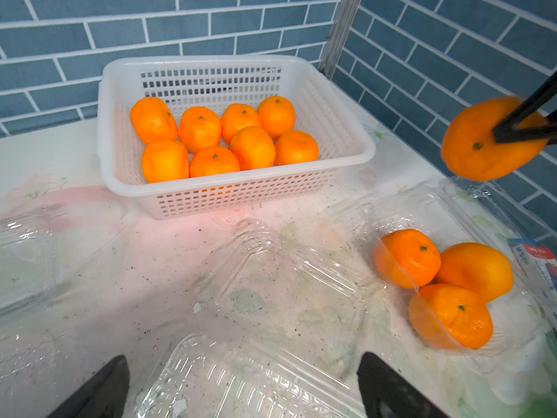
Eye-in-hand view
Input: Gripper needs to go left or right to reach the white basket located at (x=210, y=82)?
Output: left
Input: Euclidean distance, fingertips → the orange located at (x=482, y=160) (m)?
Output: 0.294 m
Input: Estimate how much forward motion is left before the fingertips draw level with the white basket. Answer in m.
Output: 0.423 m
